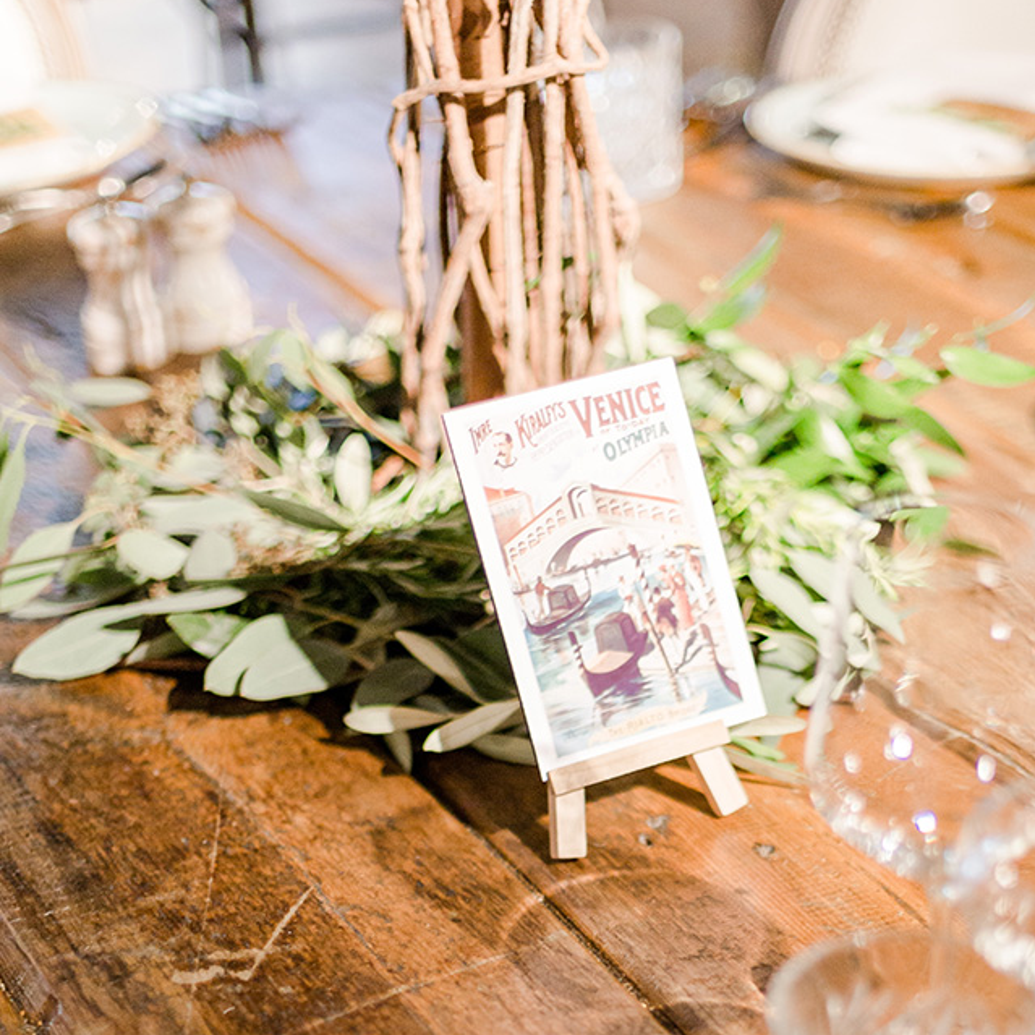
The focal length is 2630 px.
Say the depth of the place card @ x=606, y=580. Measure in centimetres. 101.3
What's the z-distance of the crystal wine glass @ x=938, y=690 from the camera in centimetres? 93.0
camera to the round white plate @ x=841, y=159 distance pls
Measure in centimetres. 167.1
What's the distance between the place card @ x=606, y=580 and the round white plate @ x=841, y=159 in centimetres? 75.7
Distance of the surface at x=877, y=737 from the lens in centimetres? 92.8
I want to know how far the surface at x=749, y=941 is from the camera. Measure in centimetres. 97.9
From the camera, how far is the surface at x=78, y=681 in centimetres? 118.0
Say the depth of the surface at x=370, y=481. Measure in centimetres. 120.1
